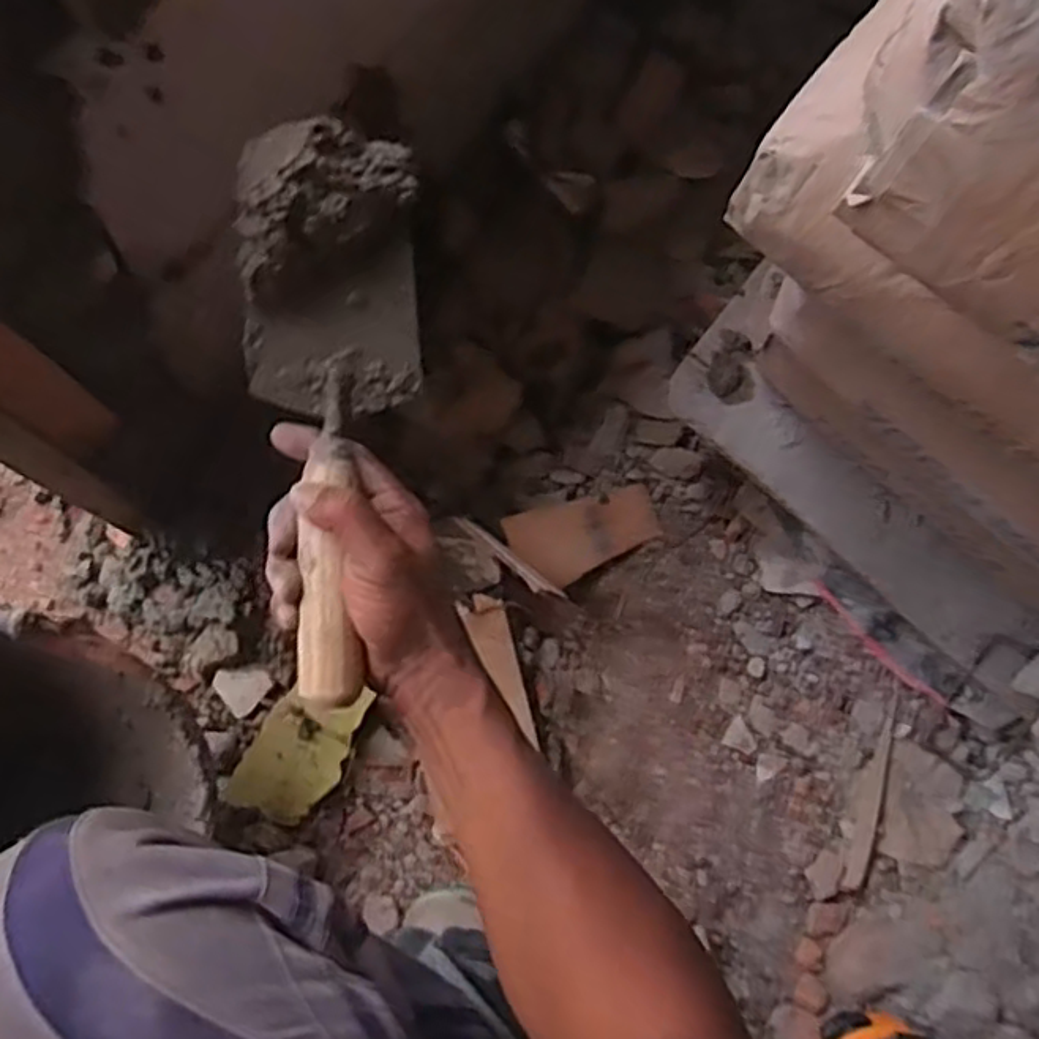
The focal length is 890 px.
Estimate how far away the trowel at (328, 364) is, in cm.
47.9
